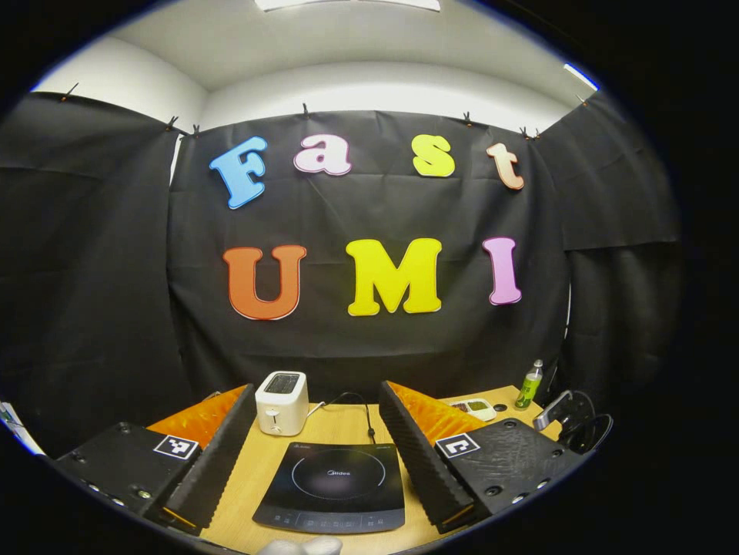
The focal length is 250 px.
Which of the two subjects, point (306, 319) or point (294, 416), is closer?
point (294, 416)

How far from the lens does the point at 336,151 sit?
845 mm

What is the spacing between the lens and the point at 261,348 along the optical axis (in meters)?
0.752

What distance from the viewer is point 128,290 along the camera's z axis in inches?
19.46

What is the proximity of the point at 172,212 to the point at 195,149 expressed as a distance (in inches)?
14.15

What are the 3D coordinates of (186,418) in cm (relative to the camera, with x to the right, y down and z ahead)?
(-8.2, 7.8, 7.4)

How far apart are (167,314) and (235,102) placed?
1261mm

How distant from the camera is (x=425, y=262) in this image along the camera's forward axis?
0.855 meters

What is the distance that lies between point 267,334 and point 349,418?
419 millimetres

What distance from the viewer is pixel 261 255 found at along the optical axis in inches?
30.65

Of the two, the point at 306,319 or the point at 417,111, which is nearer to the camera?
the point at 306,319

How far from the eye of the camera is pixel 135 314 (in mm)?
506

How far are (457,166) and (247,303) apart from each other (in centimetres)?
103.7

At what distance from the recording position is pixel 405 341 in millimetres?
826

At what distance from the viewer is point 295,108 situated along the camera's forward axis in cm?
86.1

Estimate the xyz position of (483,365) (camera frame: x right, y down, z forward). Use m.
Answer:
(0.469, 0.386, 0.852)

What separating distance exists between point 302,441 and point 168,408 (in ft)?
1.794

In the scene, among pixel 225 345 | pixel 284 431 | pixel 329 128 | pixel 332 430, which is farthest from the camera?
pixel 329 128

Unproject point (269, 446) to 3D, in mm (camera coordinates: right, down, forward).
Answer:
(-228, 493, 447)

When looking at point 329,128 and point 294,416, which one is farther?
point 329,128

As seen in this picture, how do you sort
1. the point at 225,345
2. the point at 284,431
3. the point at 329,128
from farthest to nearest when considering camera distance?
the point at 329,128
the point at 225,345
the point at 284,431

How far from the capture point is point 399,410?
0.110 metres

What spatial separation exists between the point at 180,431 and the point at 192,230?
903 millimetres
